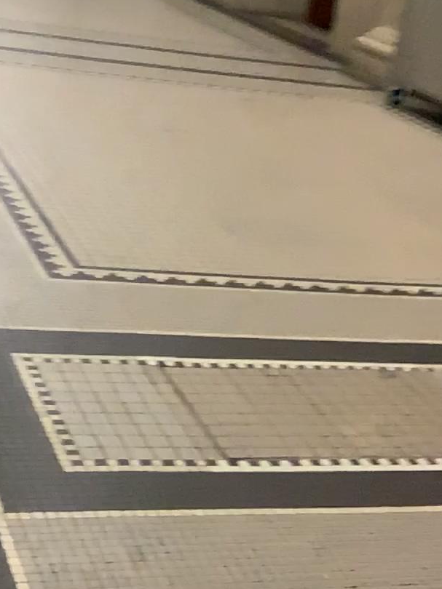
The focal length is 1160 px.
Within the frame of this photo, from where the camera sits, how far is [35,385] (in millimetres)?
2148

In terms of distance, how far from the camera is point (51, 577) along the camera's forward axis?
5.15ft

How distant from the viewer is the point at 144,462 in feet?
6.37

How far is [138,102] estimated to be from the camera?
4.88 m

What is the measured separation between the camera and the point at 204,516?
180 centimetres

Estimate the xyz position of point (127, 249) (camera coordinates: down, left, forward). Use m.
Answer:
(-0.12, 0.24, 3.03)

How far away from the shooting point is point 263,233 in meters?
3.41

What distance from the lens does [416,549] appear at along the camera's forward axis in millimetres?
1840

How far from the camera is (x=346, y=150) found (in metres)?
4.80

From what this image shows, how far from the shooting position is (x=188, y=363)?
2.38 metres
